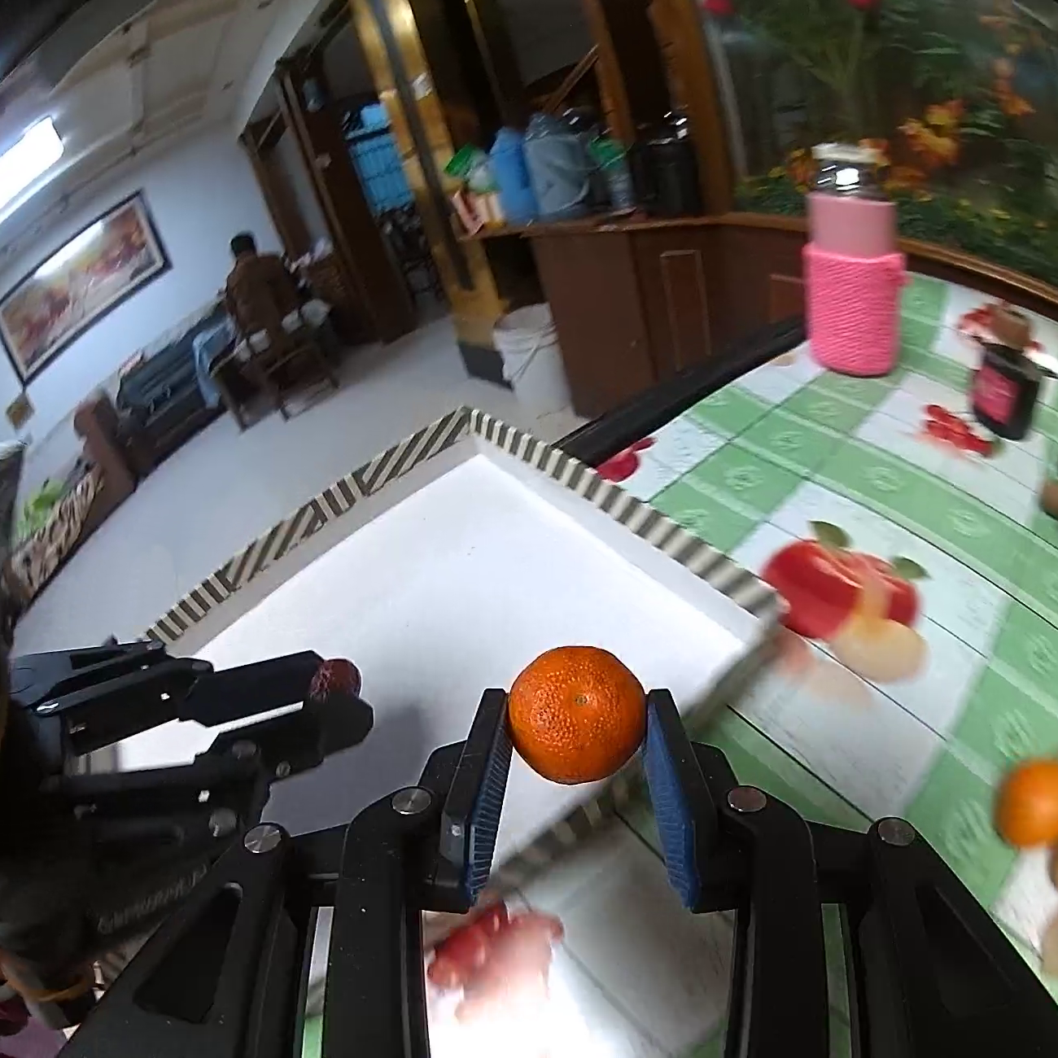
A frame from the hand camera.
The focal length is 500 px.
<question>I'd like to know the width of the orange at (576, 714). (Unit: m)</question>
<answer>Approx. 0.031 m</answer>
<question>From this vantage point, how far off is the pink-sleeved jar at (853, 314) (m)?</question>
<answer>Approx. 0.289 m</answer>
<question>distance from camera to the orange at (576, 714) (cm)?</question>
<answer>Approx. 10.4 cm</answer>
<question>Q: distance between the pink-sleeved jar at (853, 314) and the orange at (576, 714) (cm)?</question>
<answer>Approx. 35.8 cm</answer>
